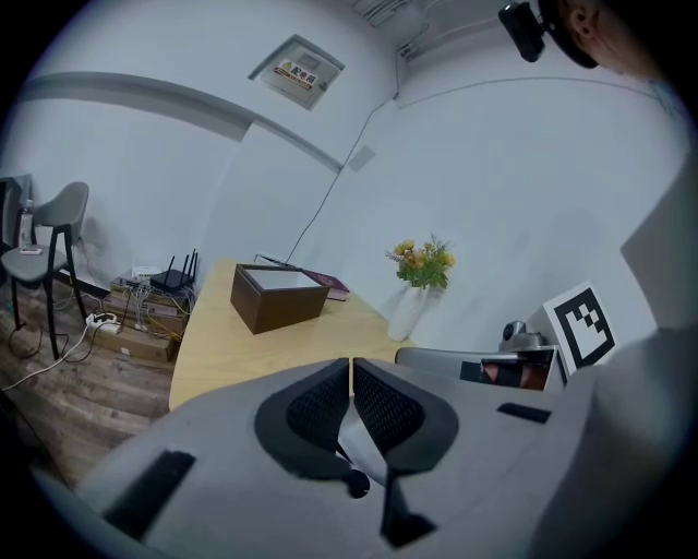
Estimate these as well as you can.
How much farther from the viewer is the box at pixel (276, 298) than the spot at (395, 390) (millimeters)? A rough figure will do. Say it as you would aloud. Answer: two hundred forty millimetres
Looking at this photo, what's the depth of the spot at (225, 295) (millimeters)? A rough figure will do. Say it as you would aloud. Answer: three hundred fifty-eight millimetres
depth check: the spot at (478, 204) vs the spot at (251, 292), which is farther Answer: the spot at (478, 204)
